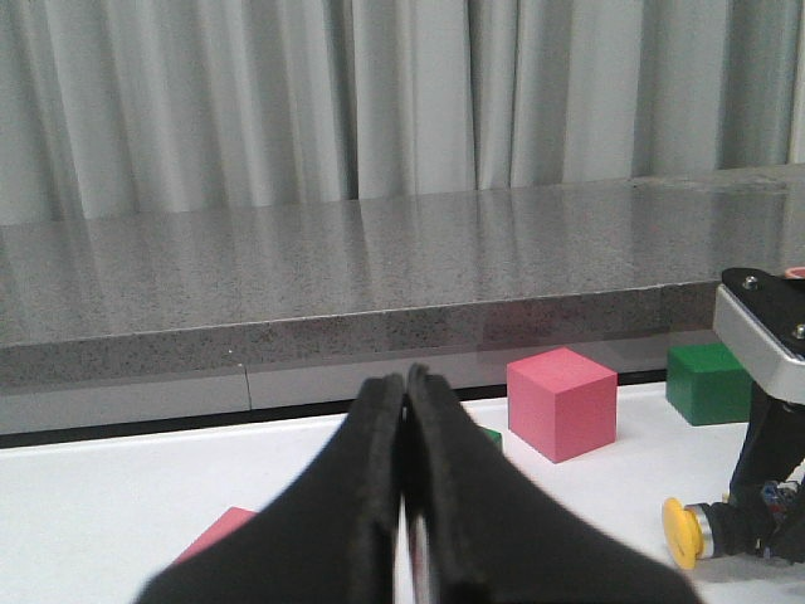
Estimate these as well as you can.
For a two-finger grasp, how wide is the red cube at 562,393 (centimetres)? Roughly is fine. Answer in a sentence.
The red cube at 562,393 measures 8 cm across.

Camera-to-green cube at 708,386 range (centimetres)? Roughly is fine. Answer in a sentence.
Relative to the camera, the green cube at 708,386 sits at a depth of 49 cm.

